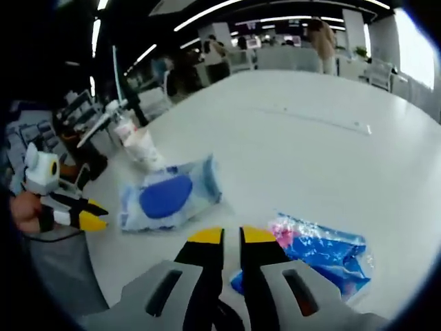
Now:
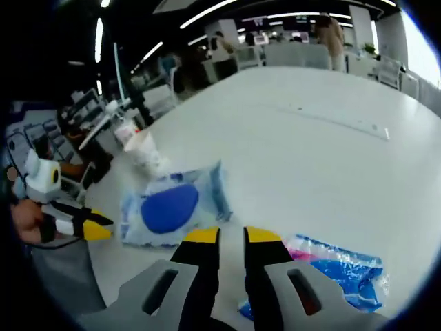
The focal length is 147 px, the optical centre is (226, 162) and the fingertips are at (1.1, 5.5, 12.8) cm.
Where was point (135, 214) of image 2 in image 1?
[134, 203]
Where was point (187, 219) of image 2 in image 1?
[181, 205]
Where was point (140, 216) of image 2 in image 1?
[138, 205]
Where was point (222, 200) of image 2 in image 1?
[213, 185]
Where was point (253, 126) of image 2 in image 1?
[242, 125]
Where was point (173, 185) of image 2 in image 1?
[169, 177]
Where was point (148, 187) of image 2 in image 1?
[146, 179]
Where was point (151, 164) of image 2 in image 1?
[148, 159]
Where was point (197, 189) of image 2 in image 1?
[191, 179]
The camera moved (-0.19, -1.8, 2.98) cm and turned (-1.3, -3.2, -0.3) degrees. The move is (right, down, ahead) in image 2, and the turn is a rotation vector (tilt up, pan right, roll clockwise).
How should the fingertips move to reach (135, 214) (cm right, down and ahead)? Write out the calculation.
Same point in image 1: (134, 203)
Lens distortion: too large to triangulate
Depth by eye ≈ 20.7 cm
Right of the camera ≈ -15.9 cm
Down from the camera ≈ 9.0 cm
Offset = (right, down, depth) − fingertips = (-15.9, 9.0, 20.7) − (1.1, 5.5, 12.8) = (-17.0, 3.5, 7.9) cm
Would closing now pinch that exact spot? no
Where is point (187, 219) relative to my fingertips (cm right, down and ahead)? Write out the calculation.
Same point in image 1: (181, 205)
Lens distortion: too large to triangulate
Depth by eye ≈ 17.9 cm
Right of the camera ≈ -5.3 cm
Down from the camera ≈ 7.6 cm
Offset = (right, down, depth) − fingertips = (-5.3, 7.6, 17.9) − (1.1, 5.5, 12.8) = (-6.4, 2.1, 5.1) cm
Would closing now pinch that exact spot? no
